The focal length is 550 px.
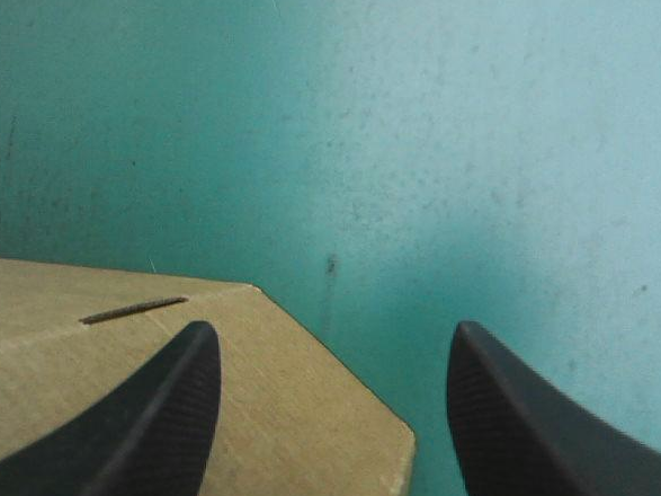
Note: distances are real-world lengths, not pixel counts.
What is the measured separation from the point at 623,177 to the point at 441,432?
133mm

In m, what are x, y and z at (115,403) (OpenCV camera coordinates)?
(-0.033, 0.023, 0.087)

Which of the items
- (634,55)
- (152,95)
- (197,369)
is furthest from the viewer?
(152,95)

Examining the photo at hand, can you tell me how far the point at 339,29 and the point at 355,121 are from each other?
0.148 feet

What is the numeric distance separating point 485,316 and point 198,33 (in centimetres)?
19.7

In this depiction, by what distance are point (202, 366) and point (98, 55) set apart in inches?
9.64

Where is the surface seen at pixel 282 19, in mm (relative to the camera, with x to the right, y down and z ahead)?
(-24, -112, 269)

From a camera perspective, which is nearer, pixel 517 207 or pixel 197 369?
pixel 197 369

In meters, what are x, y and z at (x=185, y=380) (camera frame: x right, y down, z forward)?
(-0.025, 0.023, 0.098)

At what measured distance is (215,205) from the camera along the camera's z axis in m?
0.278

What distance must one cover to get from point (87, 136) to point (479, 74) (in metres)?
0.203

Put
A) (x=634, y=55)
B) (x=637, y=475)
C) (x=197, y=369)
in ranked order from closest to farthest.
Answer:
1. (x=637, y=475)
2. (x=197, y=369)
3. (x=634, y=55)

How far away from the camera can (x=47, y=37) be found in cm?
30.0

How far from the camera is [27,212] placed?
11.94 inches

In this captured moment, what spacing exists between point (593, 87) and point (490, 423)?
18.9cm

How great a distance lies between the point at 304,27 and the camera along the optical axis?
10.46 inches

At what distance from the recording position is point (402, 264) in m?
0.256

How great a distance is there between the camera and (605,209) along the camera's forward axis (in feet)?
0.770

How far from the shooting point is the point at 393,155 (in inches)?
10.09

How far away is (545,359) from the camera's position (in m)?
0.242

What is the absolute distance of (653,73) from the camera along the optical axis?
0.753 feet

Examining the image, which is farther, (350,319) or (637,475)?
(350,319)

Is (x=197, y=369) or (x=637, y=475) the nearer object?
(x=637, y=475)
